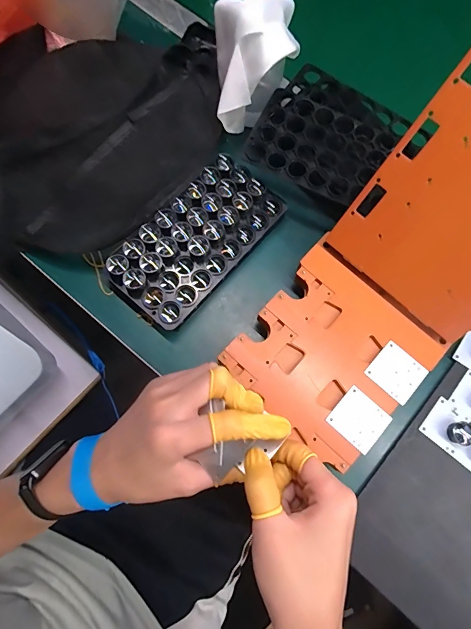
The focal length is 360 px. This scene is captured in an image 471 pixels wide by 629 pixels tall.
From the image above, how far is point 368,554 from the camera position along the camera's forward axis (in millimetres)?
342

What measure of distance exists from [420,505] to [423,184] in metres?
0.311

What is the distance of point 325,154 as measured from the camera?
388mm

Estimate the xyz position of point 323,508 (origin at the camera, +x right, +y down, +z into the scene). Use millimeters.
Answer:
(57, 125, 228)

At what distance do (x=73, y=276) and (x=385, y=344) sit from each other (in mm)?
340

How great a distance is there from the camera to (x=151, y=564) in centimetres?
46.1

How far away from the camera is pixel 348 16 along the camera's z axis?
2.577 ft

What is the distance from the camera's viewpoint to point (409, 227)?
1.078 ft

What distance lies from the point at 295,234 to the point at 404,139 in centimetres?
15.1

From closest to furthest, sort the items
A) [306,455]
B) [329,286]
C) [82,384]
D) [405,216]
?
[306,455]
[405,216]
[329,286]
[82,384]

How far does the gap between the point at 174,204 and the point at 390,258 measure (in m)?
0.229

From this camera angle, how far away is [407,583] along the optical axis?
33.5cm

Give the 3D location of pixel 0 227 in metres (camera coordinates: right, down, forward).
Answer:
(-0.266, -0.098, 0.416)

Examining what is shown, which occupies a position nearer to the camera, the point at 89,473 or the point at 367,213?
the point at 89,473

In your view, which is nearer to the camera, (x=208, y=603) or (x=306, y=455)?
(x=306, y=455)

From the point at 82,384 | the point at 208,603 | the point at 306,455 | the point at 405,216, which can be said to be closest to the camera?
the point at 306,455

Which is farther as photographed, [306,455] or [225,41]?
[225,41]

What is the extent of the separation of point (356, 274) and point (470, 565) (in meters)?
0.301

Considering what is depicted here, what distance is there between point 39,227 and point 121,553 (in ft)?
1.350

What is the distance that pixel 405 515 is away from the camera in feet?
1.171

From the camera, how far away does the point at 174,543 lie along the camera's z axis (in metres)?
0.476

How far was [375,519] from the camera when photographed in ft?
1.162

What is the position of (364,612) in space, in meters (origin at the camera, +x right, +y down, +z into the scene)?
(0.278, 0.644, 0.757)
